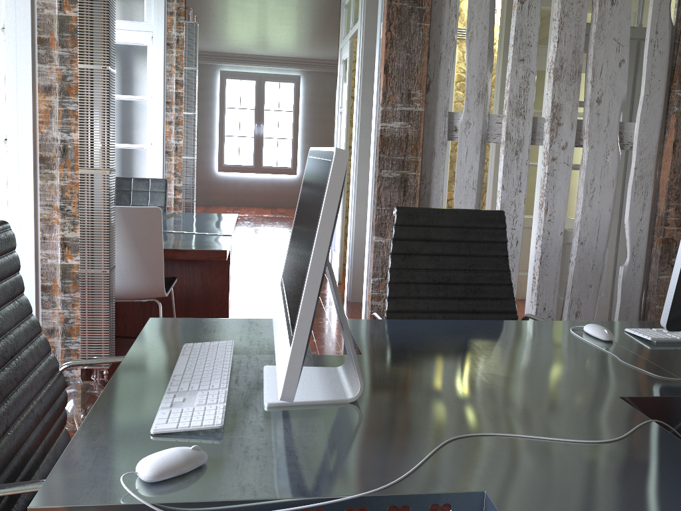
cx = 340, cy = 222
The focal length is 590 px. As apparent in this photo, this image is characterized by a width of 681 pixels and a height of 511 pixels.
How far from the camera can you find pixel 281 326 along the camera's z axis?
1157 millimetres

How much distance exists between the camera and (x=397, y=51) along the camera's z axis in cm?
232

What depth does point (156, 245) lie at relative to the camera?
2768 mm

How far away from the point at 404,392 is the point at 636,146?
1.91 metres

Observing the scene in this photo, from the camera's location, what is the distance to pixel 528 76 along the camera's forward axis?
2.45 meters

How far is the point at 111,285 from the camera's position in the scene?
7.84 feet

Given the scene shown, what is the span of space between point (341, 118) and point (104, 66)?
3521 millimetres

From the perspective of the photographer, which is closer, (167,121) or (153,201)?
(153,201)

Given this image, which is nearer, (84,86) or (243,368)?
(243,368)

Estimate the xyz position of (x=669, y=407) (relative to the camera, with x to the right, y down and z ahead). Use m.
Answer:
(0.69, 0.39, 1.24)

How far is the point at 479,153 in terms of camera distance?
8.09ft

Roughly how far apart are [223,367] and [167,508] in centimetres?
46

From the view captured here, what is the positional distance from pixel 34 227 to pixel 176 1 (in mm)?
3501

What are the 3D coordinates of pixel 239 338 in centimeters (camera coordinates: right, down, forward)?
(-25, 29, 148)

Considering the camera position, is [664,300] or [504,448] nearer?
[504,448]

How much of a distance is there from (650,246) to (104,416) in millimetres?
2431

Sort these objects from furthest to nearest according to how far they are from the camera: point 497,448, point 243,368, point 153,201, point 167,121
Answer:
point 167,121 → point 153,201 → point 243,368 → point 497,448

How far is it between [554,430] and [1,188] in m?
2.17

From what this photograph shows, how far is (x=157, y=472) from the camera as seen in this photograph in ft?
2.72

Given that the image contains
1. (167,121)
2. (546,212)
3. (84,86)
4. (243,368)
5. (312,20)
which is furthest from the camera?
(312,20)

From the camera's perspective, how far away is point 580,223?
8.42ft

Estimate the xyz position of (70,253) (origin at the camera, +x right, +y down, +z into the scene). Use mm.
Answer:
(-1071, 124, 2339)

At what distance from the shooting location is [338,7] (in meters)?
7.41
